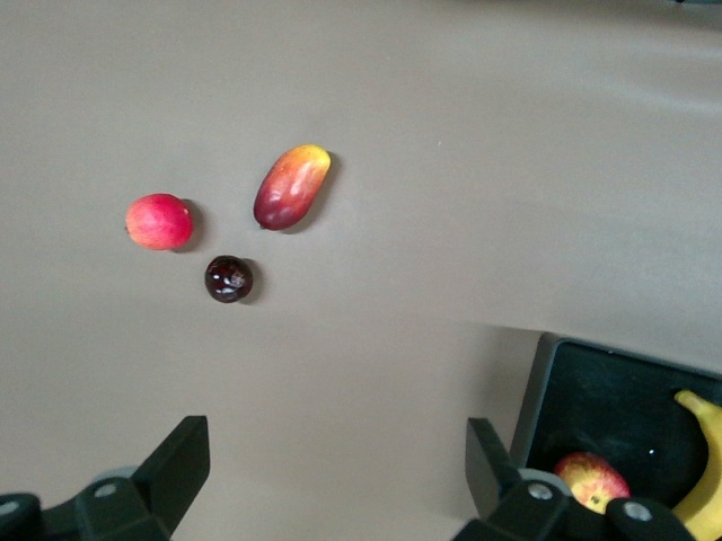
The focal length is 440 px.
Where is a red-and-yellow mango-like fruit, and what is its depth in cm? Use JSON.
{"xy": [291, 183], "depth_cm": 52.2}
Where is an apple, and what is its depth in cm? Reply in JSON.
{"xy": [159, 222], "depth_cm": 55.1}
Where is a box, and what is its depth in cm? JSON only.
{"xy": [598, 399], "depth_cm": 51.0}
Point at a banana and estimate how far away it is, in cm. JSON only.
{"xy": [701, 507], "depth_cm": 46.7}
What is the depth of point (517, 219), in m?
0.524
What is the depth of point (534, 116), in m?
0.517
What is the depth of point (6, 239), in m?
0.667
